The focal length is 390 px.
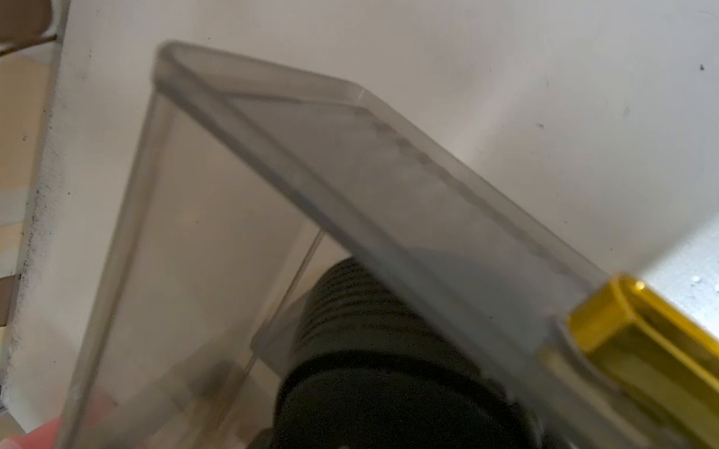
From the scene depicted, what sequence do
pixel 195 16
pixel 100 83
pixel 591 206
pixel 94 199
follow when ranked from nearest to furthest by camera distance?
pixel 591 206
pixel 195 16
pixel 100 83
pixel 94 199

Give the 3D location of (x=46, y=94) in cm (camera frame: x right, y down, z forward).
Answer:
(-23.7, -9.2, 32.3)

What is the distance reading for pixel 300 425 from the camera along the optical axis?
0.270 ft

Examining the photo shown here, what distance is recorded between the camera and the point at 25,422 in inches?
20.25

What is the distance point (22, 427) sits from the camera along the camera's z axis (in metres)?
0.531

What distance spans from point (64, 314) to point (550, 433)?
0.450 metres

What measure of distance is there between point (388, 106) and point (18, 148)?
1.080ft

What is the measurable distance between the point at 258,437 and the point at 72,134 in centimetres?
31.9

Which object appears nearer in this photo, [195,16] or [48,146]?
[195,16]

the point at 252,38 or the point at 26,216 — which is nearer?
the point at 252,38

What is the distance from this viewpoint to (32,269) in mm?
404

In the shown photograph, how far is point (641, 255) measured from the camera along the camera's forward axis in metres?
0.154

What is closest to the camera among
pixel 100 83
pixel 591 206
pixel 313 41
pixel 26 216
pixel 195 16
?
pixel 591 206

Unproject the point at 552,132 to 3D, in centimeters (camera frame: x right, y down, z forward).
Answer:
(8.4, -3.7, 16.0)

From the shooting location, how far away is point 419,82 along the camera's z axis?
18.2cm

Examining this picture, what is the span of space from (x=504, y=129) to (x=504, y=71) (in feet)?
0.075

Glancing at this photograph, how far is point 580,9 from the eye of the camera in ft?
0.477

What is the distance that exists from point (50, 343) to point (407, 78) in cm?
45.0

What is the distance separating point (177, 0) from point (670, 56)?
0.252 metres

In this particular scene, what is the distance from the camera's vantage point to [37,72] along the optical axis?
316mm

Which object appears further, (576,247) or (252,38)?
(252,38)

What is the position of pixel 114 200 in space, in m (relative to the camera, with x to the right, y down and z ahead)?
(-0.184, -0.016, 0.315)

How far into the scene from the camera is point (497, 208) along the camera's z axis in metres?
0.174
